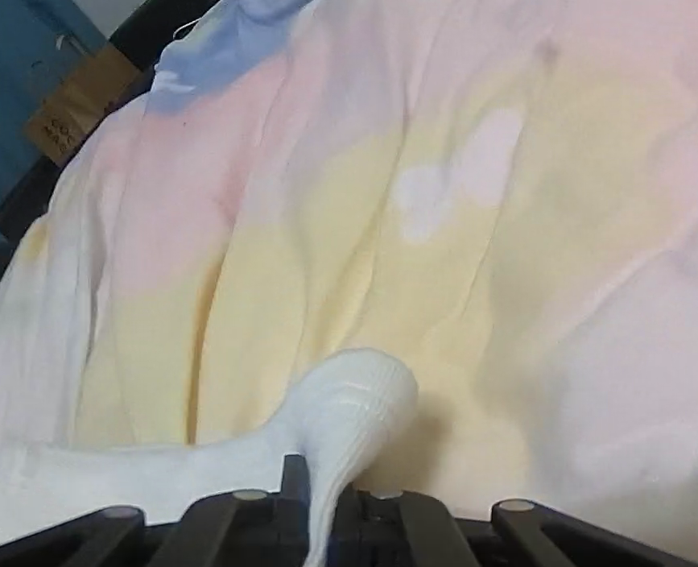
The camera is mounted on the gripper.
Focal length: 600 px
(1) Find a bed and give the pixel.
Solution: x=581, y=163
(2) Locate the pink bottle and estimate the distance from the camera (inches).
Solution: I don't see a pink bottle.
